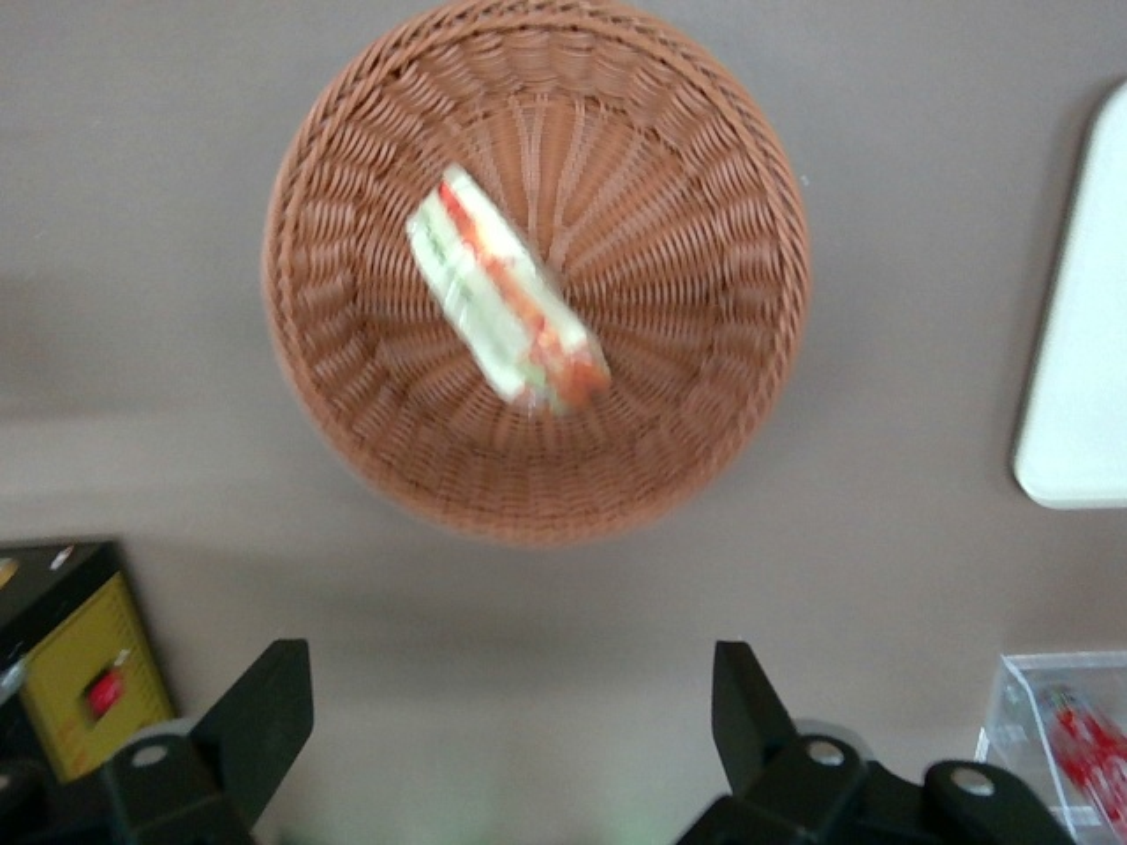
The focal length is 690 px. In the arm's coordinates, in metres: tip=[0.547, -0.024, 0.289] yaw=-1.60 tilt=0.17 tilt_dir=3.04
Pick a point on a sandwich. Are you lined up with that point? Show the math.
Sandwich: at (506, 291)
Going straight down, the gripper lands at: (552, 364)
Error right in the image ≈ -0.017 m
Error up in the image ≈ 0.061 m
Image right, in the arm's axes = (cos(yaw), sin(yaw)) = (cos(-1.60), sin(-1.60)) = (-0.029, -1.000)
Image up, in the arm's axes = (-sin(yaw), cos(yaw)) = (1.000, -0.029)
Move = error right × image right + error up × image up = -0.017 × (-0.029, -1.000) + 0.061 × (1.000, -0.029) = (0.061, 0.015) m
Target = tip + move = (0.547, -0.024) + (0.061, 0.015) = (0.608, -0.009) m
Length of the move = √(0.061² + 0.015²) = 0.063 m
Lined up (within 0.02 m)? 0.063 ≥ 0.02, so no
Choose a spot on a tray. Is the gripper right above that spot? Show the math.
Tray: at (1078, 351)
Going straight down, the gripper lands at: (552, 364)
Error right in the image ≈ 0.335 m
Error up in the image ≈ 0.008 m
Image right, in the arm's axes = (cos(yaw), sin(yaw)) = (cos(-1.60), sin(-1.60)) = (-0.029, -1.000)
Image up, in the arm's axes = (-sin(yaw), cos(yaw)) = (1.000, -0.029)
Move = error right × image right + error up × image up = 0.335 × (-0.029, -1.000) + 0.008 × (1.000, -0.029) = (-0.002, -0.335) m
Target = tip + move = (0.547, -0.024) + (-0.002, -0.335) = (0.545, -0.359) m
Length of the move = √((-0.002)² + (-0.335)²) = 0.335 m
Lined up (within 0.02 m)? 0.335 ≥ 0.02, so no
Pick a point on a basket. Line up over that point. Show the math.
Basket: at (333, 351)
Going straight down, the gripper lands at: (552, 364)
Error right in the image ≈ -0.127 m
Error up in the image ≈ 0.017 m
Image right, in the arm's axes = (cos(yaw), sin(yaw)) = (cos(-1.60), sin(-1.60)) = (-0.029, -1.000)
Image up, in the arm's axes = (-sin(yaw), cos(yaw)) = (1.000, -0.029)
Move = error right × image right + error up × image up = -0.127 × (-0.029, -1.000) + 0.017 × (1.000, -0.029) = (0.021, 0.127) m
Target = tip + move = (0.547, -0.024) + (0.021, 0.127) = (0.568, 0.103) m
Length of the move = √(0.021² + 0.127²) = 0.129 m
Lined up already (within 0.02 m)? 0.129 ≥ 0.02, so no
